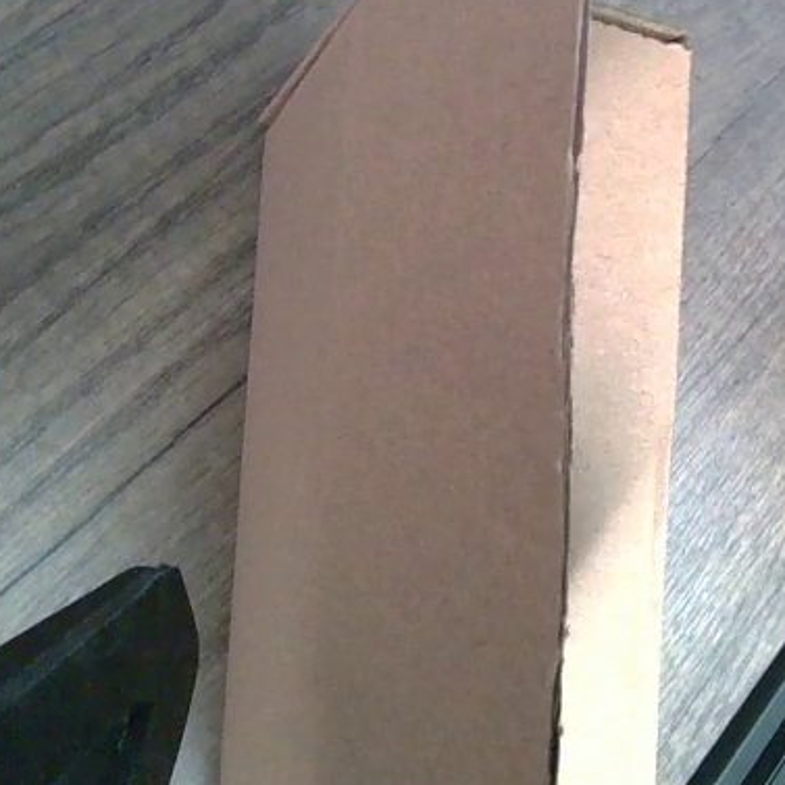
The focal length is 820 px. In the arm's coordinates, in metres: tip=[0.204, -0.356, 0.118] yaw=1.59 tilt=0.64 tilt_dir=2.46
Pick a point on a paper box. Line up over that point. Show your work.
Paper box: at (446, 617)
Going straight down, the gripper lands at: (317, 475)
Offset right in the image ≈ -0.011 m (as if seen from straight overhead; perspective puts the point's pixel right of the landing spot)
Offset up in the image ≈ 0.002 m
Image right, in the arm's axes = (cos(yaw), sin(yaw)) = (cos(1.59), sin(1.59)) = (-0.019, 1.000)
Image up, in the arm's axes = (-sin(yaw), cos(yaw)) = (-1.000, -0.019)
Move = offset right * image right + offset up * image up = -0.011 * (-0.019, 1.000) + 0.002 * (-1.000, -0.019) = (-0.002, -0.011) m
Target = tip + move = (0.204, -0.356) + (-0.002, -0.011) = (0.202, -0.367) m
Distance to move = sqrt((-0.002)^2 + (-0.011)^2) = 0.011 m
Lined up to begin with (within 0.02 m)? 0.011 < 0.02, so yes
